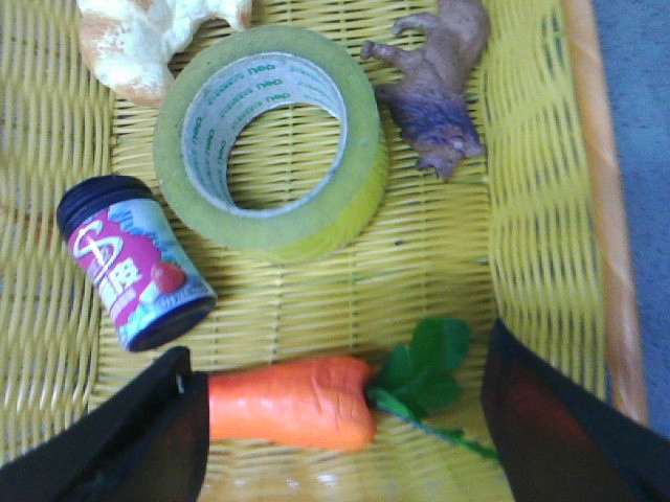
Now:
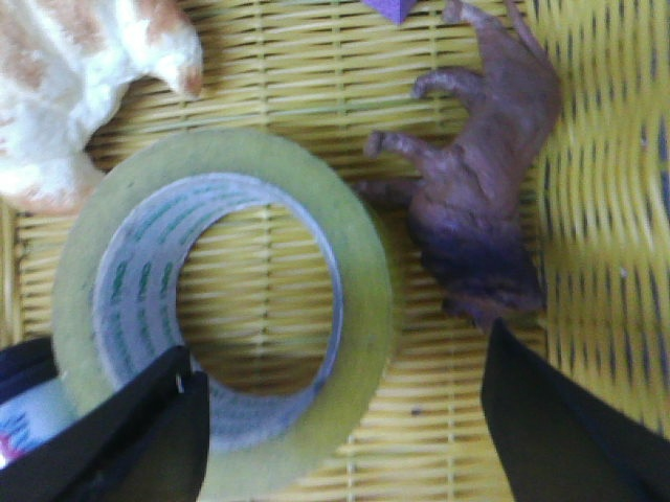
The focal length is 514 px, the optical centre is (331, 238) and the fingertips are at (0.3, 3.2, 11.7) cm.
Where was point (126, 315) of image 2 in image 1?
[199, 155]
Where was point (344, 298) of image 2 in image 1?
[348, 118]
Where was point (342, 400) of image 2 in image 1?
[347, 178]
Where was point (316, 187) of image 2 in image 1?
[330, 55]
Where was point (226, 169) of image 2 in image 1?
[272, 50]
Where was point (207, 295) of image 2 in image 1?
[247, 170]
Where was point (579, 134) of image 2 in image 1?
[503, 46]
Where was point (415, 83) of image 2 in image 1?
[394, 24]
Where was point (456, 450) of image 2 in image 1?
[428, 265]
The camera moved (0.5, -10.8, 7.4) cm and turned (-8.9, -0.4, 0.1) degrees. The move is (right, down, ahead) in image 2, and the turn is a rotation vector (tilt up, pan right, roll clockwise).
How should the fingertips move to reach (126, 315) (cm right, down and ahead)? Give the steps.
Match in image 1: (199, 155)
Lens distortion: small
With the camera's turn undone = (199, 155) rotated by (8.9, 0.4, -0.1) degrees = (198, 71)
Disparity in y = 71 - 315 = -244 px
Pixels from centre = 71 - 238 = -167 px
Depth = (focal length · move down - pixels from centre · move ahead) / disparity = (514 · (-10.8) - (-167) · 7.4) / (-244) = (-5551.2 - (-1235.8)) / (-244) = -4315.4 / (-244) = 17.7 cm
Right of the camera = (x - centre x) · depth / focal length = (126 - 331) · 17.7 / 514 = -7.1 cm
Down from the camera = (y - centre y) · depth / focal length = (315 - 238) · 17.7 / 514 = 2.7 cm
From the fingertips = (right, down, depth) - fingertips = (-7.1, 2.7, 17.7) - (0.3, 3.2, 11.7) = (-7.4, -0.5, 6.0) cm
Would the fingertips close on that exact spot? no
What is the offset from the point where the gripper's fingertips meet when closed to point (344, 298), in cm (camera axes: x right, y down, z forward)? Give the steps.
Match in image 1: (348, 118)
Lens distortion: small
With the camera's turn undone = (348, 118) rotated by (8.9, 0.4, -0.1) degrees = (352, 30)
Disparity in y = 30 - 298 = -268 px
Pixels from centre = 30 - 238 = -208 px
Depth = (focal length · move down - pixels from centre · move ahead) / disparity = (514 · (-10.8) - (-208) · 7.4) / (-268) = (-5551.2 - (-1539.2)) / (-268) = -4012 / (-268) = 15.0 cm
Right of the camera = (x - centre x) · depth / focal length = (344 - 331) · 15.0 / 514 = 0.4 cm
Down from the camera = (y - centre y) · depth / focal length = (298 - 238) · 15.0 / 514 = 1.8 cm
From the fingertips = (right, down, depth) - fingertips = (0.4, 1.8, 15.0) - (0.3, 3.2, 11.7) = (0.1, -1.4, 3.3) cm
Would the fingertips close on that exact spot? no
